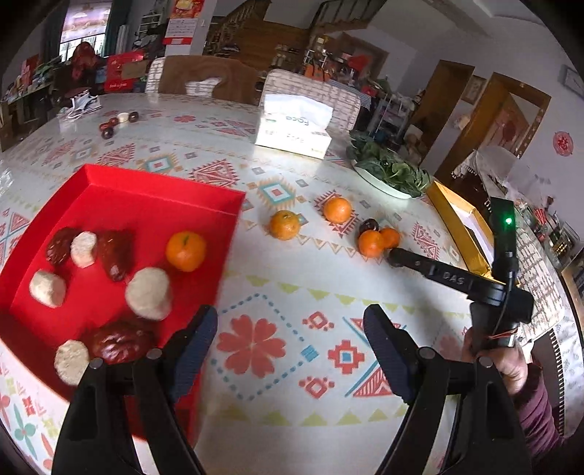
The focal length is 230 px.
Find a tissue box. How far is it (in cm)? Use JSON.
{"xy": [278, 130], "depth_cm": 36.1}
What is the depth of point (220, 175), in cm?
29.4
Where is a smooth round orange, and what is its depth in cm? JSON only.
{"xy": [284, 223], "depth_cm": 22.8}
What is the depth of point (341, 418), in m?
0.139
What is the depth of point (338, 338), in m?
0.190
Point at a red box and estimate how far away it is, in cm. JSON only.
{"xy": [100, 198], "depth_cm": 19.7}
